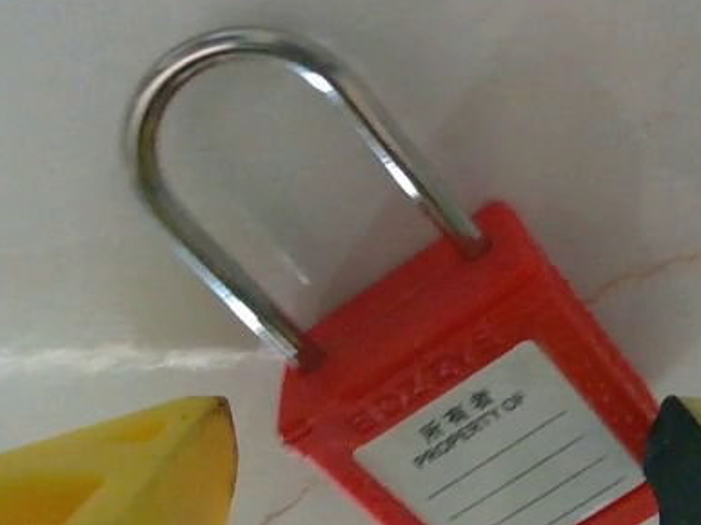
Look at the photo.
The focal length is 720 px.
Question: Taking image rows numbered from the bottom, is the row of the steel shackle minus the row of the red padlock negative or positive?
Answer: positive

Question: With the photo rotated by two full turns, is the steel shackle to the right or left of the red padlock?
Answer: left

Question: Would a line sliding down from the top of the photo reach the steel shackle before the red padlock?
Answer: yes

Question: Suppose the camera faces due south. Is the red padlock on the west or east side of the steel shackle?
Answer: west

